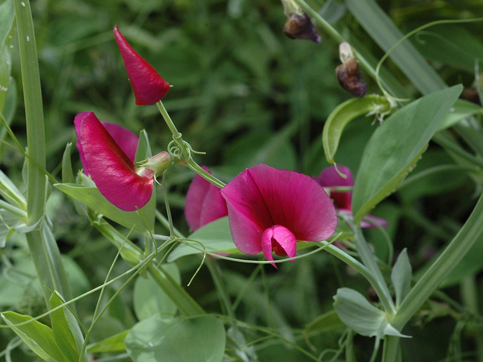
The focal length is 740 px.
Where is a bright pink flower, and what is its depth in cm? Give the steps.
Position in the image: (276, 210)
Opposite edges: (227, 204), (335, 218)
Size in the image = sqrt((335 - 227)^2 + (218 - 204)^2) = 109 px
True size: about 2.9 cm
Distance from the camera = focal length * true size / size in the image = 740 * 2.9 / 109 = 19.7 cm
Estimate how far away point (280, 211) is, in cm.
20.0
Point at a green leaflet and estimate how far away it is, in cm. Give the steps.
Position in the image: (398, 148)
Opposite edges: (352, 210), (457, 85)
Size in the image = sqrt((457 - 352)^2 + (210 - 85)^2) = 163 px
True size: about 5.1 cm
Distance from the camera = focal length * true size / size in the image = 740 * 5.1 / 163 = 23.2 cm
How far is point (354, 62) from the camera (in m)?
0.242
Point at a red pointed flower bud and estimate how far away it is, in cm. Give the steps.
Position in the image: (141, 74)
Opposite edges: (114, 26), (157, 101)
Size in the image = sqrt((157 - 114)^2 + (101 - 26)^2) = 86 px
True size: about 2.2 cm
Distance from the camera = focal length * true size / size in the image = 740 * 2.2 / 86 = 18.9 cm
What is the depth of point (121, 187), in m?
0.192
